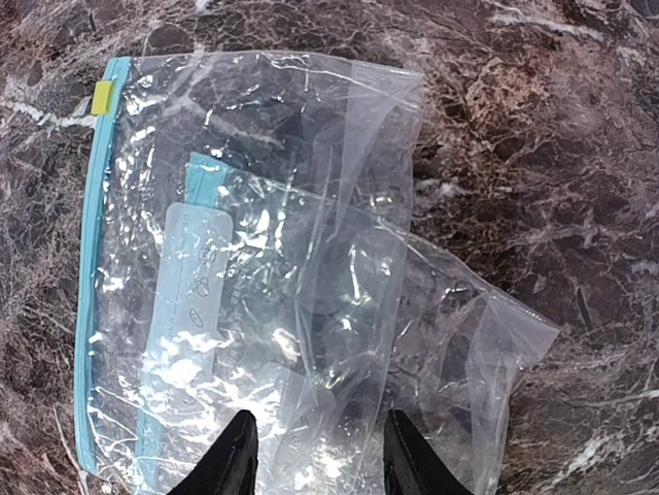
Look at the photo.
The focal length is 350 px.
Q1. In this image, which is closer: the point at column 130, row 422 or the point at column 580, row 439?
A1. the point at column 580, row 439

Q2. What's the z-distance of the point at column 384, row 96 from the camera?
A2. around 4.2 inches

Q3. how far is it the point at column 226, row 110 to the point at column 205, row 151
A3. around 0.6 inches

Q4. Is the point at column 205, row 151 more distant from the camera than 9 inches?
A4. nope

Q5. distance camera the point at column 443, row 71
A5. around 4.0 inches

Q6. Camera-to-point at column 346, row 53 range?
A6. around 4.2 inches

